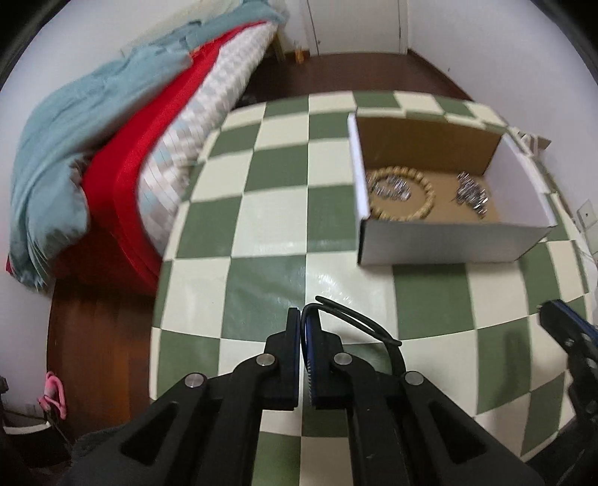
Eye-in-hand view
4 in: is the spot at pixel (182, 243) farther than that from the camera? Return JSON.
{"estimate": true}

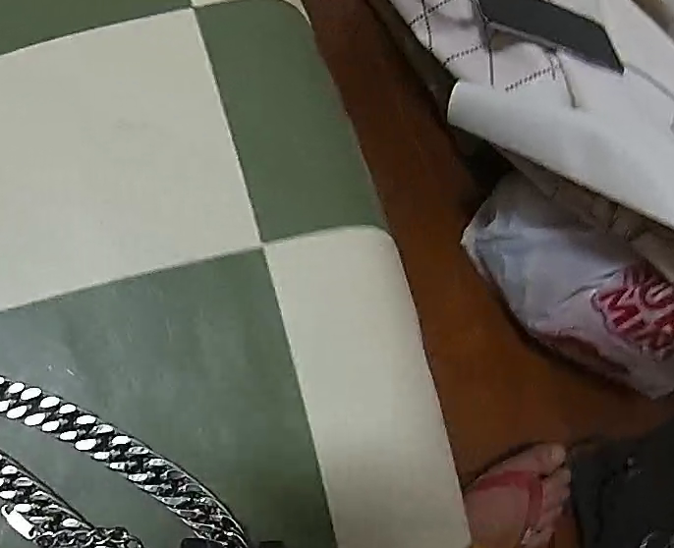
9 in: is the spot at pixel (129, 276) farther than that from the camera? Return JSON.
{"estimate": false}

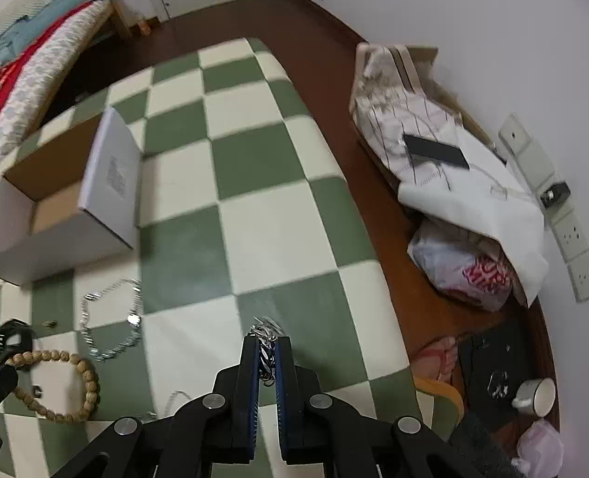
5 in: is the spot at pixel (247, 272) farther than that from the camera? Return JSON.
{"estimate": true}

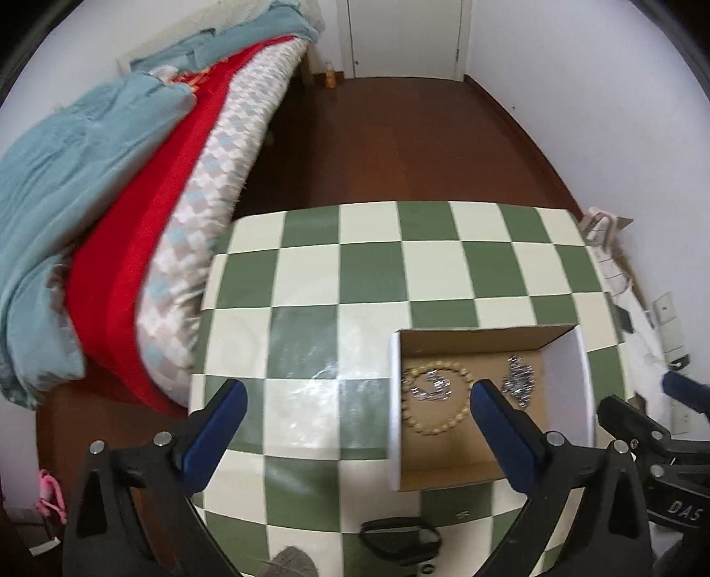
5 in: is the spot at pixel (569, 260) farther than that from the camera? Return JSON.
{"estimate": true}

